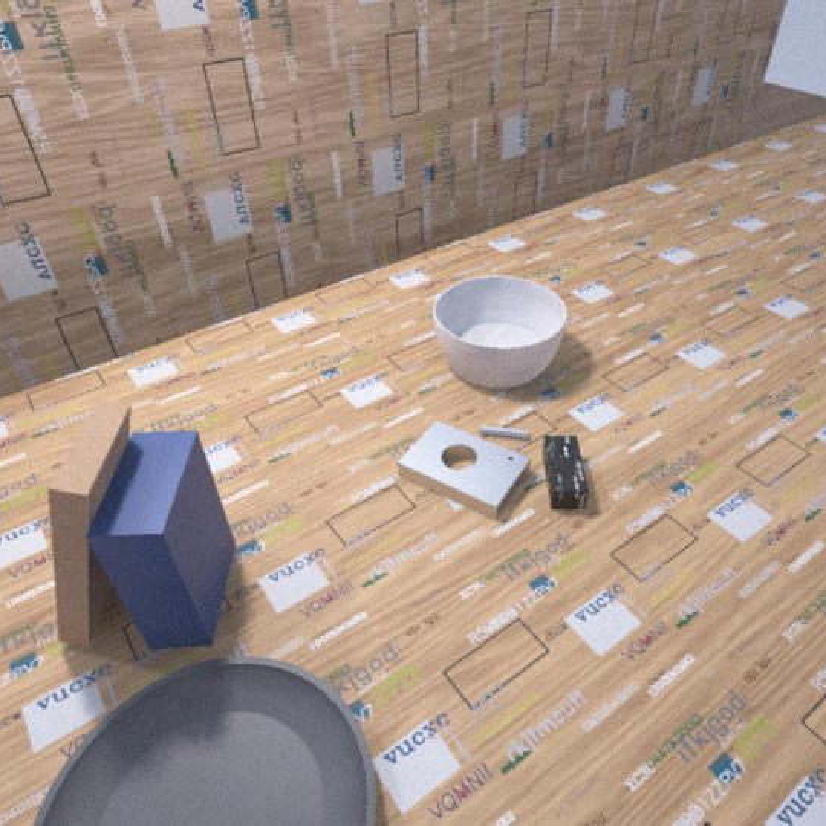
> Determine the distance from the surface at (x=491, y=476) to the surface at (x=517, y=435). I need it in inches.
2.6 inches.
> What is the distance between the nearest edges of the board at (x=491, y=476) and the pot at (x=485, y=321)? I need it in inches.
2.7 inches.
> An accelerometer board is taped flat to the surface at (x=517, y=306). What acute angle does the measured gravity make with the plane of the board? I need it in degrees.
15 deg.
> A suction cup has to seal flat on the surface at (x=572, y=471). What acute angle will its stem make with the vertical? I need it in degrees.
0 deg.
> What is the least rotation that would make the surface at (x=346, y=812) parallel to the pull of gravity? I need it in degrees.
67 deg.
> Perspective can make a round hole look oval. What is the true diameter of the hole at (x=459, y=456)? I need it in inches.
1.2 inches.
